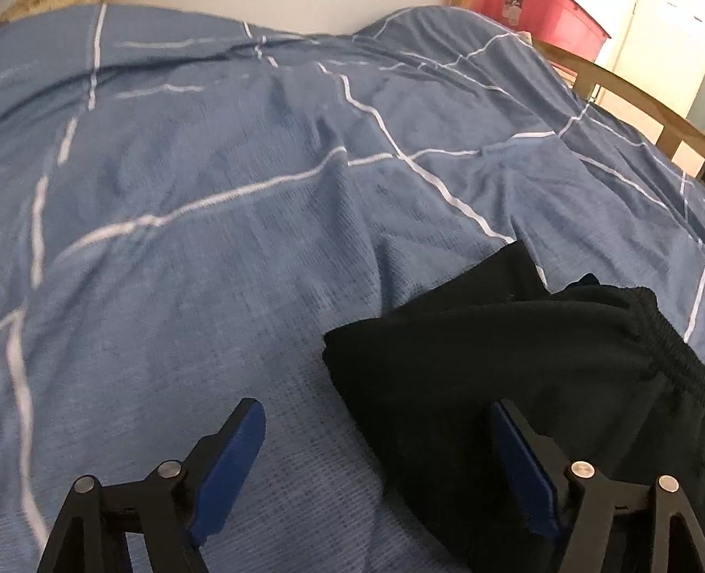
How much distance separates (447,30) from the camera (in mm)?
652

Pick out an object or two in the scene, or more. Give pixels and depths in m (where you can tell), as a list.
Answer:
- blue bedspread (217, 189): 0.207 m
- black pants (532, 379): 0.112 m
- elastic waistband (673, 356)
- red bin (536, 4)

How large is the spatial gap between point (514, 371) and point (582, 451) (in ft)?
0.142

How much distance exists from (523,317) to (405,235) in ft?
0.328

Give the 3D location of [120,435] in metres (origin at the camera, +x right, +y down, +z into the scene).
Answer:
(-0.101, 0.060, 0.107)

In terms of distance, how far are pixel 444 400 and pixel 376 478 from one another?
0.133ft

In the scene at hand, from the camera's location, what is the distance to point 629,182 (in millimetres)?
333

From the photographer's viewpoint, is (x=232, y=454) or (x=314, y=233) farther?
(x=314, y=233)

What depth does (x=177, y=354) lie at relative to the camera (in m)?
0.137

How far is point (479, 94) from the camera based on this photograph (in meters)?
0.456

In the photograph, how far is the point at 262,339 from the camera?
0.149 meters

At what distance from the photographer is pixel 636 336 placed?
12.4cm

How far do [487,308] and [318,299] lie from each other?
0.082 meters

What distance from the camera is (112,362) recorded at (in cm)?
12.5

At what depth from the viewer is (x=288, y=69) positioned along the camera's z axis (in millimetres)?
337

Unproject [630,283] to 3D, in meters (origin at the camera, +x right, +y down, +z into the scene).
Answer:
(0.226, -0.008, 0.204)

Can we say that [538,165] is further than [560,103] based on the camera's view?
No

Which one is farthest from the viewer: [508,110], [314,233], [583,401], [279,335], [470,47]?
[470,47]
